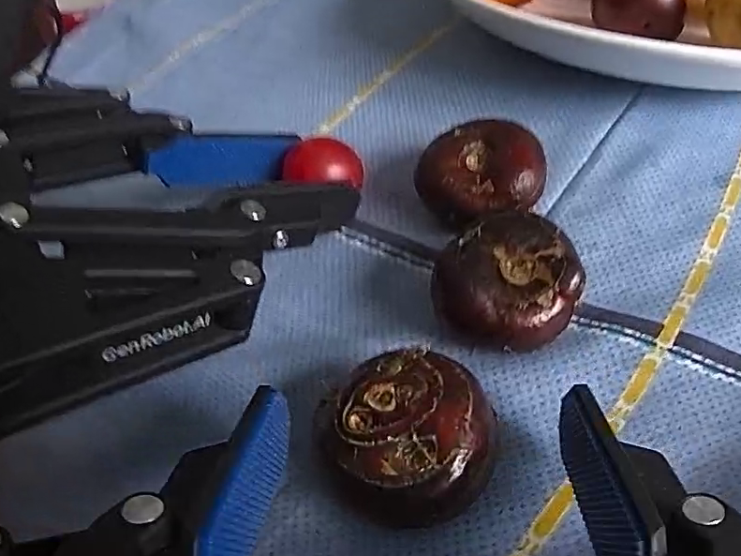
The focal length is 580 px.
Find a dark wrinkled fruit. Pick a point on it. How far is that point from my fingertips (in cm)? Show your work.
Where the fingertips would meet: at (431, 410), depth: about 12.9 cm
Dark wrinkled fruit: at (404, 439), depth: about 11.4 cm
Ahead = object depth - fingertip depth = 11.4 - 12.9 = -1.5 cm
Right of the fingertips: about -0.6 cm
Down from the fingertips: about 0.2 cm
Total distance = sqrt(ahead^2 + right^2 + down^2) = sqrt((-1.5)^2 + (-0.6)^2 + 0.2^2) = 1.6 cm
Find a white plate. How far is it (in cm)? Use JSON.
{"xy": [555, 28], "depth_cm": 18.7}
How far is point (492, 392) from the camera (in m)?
0.144
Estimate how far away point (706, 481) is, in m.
0.114
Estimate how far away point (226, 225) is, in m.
0.134
